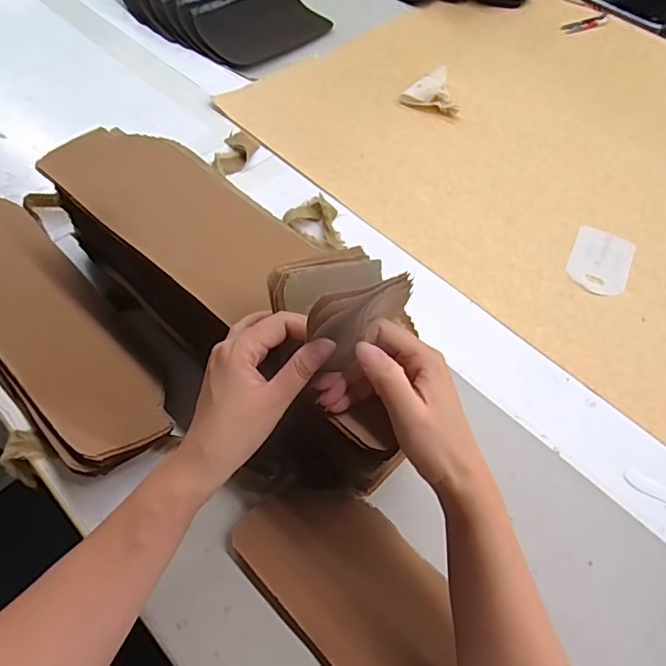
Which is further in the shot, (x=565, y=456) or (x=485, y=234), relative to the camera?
(x=485, y=234)

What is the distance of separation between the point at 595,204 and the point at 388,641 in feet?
1.99

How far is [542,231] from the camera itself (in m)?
0.67

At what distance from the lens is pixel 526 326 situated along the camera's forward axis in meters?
0.58

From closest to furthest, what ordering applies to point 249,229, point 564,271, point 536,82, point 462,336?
point 249,229, point 462,336, point 564,271, point 536,82

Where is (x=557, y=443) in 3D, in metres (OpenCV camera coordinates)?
(0.224, 0.110, 0.505)

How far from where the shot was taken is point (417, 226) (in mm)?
663

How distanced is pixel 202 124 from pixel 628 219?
0.61m

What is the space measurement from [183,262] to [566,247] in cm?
47.9

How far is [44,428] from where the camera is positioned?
449 mm

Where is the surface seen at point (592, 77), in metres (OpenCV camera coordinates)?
(0.440, -0.432, 0.855)

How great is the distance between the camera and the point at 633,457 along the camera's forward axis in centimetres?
49.6

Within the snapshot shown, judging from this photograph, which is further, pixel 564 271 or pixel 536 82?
pixel 536 82

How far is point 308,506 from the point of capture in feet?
1.47

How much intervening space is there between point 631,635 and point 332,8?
3.422 ft

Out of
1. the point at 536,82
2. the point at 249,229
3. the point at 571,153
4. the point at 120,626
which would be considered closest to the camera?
the point at 120,626

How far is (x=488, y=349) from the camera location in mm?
558

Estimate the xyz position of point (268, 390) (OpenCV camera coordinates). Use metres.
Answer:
(-0.044, 0.039, 0.342)

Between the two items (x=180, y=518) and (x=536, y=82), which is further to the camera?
(x=536, y=82)

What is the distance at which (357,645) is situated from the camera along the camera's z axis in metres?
0.40

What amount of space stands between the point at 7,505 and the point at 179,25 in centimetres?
96.4

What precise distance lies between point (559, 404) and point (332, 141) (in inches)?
18.69

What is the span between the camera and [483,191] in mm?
704
